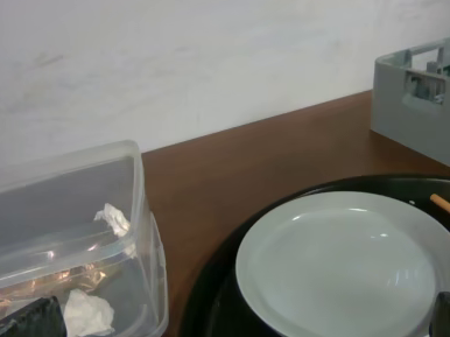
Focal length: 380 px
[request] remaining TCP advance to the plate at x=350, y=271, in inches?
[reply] The plate at x=350, y=271: 7.7 inches.
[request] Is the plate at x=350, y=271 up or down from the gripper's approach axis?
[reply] Move down.
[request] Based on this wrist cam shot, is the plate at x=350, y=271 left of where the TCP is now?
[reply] no
